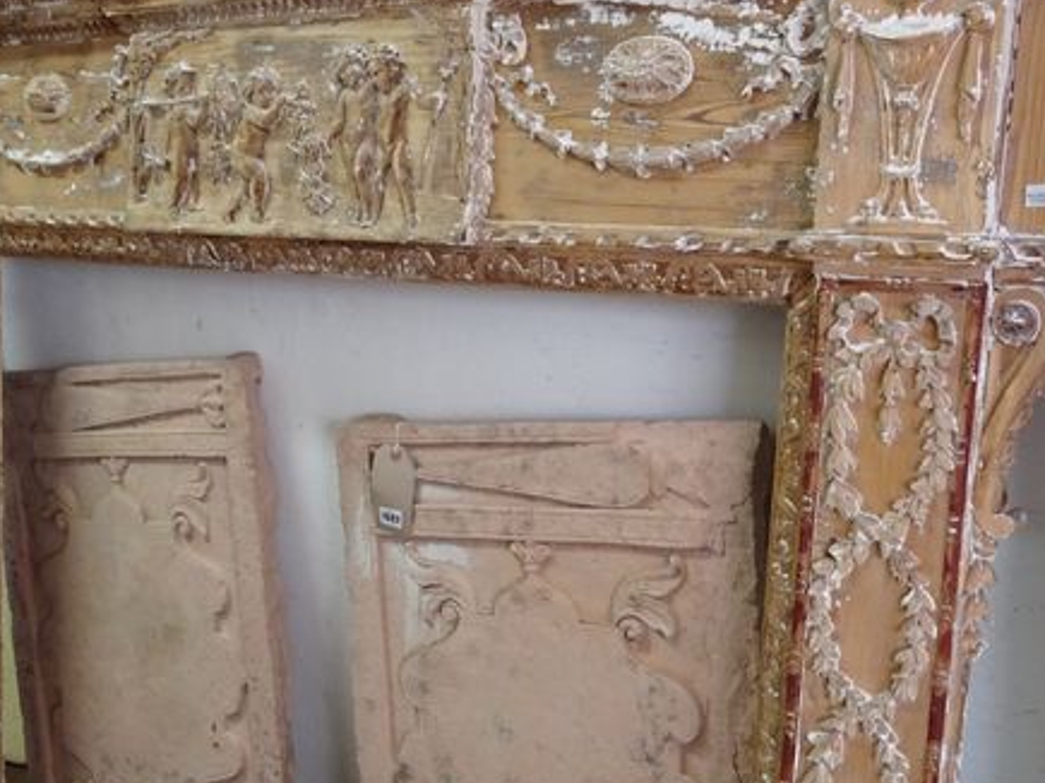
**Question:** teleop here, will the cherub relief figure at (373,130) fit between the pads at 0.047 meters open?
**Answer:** no

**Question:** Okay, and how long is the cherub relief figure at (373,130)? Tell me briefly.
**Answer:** 0.18 meters end to end.

